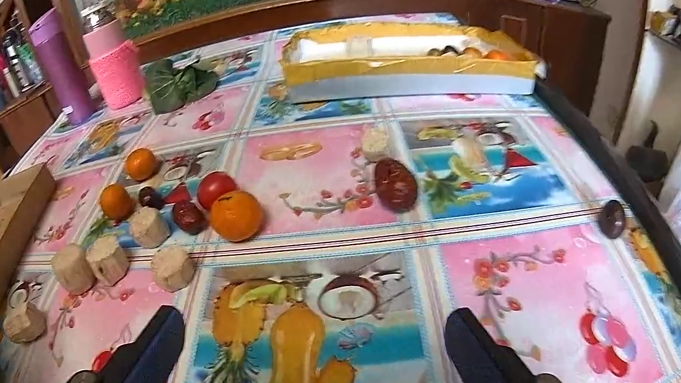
### Would a small pan to the left move the red tomato at 215,184 closer to the edge of the picture?
no

### Would the red tomato at 215,184 mostly fit inside a crop of the image's right half?
no

